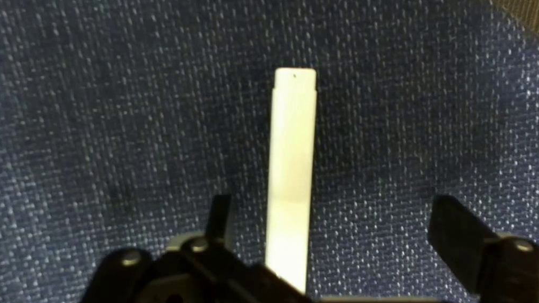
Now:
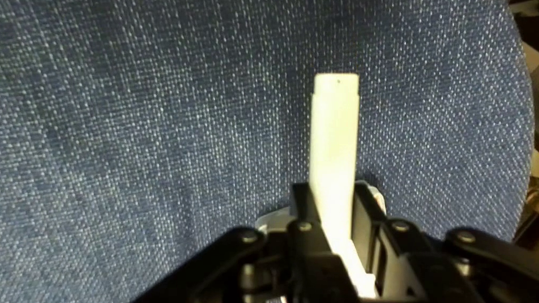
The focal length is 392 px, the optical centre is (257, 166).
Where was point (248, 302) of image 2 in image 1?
on the gripper
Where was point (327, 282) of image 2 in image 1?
on the gripper
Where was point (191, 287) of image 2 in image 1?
on the gripper
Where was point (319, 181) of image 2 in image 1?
moved
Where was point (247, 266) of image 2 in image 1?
on the gripper
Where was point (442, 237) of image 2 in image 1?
on the gripper
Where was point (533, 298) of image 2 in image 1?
on the gripper
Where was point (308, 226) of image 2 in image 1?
on the gripper
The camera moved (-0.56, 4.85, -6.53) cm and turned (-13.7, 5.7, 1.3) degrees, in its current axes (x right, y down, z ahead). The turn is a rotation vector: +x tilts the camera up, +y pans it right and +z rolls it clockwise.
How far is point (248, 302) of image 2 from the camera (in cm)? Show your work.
Same point in image 1: it moves with the camera, so can't triangulate
Depth ~ 12.2 cm
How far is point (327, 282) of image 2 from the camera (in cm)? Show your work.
Same point in image 1: it moves with the camera, so can't triangulate
Depth ~ 9.3 cm
